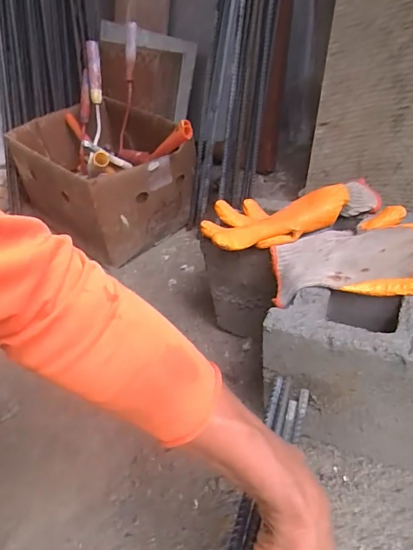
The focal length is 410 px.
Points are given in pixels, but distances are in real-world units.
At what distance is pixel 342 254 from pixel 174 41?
678 millimetres

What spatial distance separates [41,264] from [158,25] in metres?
0.93

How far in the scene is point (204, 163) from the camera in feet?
2.58

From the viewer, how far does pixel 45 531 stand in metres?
0.47

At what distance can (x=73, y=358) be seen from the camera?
0.862ft

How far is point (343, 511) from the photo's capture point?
46.6 cm

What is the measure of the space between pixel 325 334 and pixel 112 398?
0.23 m

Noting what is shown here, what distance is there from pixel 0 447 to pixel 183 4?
0.90 m

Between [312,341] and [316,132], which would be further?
[316,132]

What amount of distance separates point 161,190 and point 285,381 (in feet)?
1.42

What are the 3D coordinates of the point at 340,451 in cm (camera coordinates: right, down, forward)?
(16.6, 21.8, 51.1)

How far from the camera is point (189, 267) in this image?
0.79 metres

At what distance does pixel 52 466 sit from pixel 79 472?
36mm

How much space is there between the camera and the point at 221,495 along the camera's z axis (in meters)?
0.50

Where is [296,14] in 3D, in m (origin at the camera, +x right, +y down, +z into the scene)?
(0.190, -0.547, 0.872)

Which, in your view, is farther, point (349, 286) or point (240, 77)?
point (240, 77)

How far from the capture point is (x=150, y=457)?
538mm

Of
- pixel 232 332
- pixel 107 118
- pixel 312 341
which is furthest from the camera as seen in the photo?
pixel 107 118

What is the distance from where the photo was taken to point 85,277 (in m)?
0.26

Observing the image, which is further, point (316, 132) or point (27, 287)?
point (316, 132)

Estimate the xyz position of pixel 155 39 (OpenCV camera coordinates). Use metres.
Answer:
(-0.112, -0.519, 0.915)

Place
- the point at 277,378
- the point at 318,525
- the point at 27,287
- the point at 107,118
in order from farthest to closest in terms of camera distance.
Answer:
the point at 107,118, the point at 277,378, the point at 318,525, the point at 27,287

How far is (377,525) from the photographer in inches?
17.78
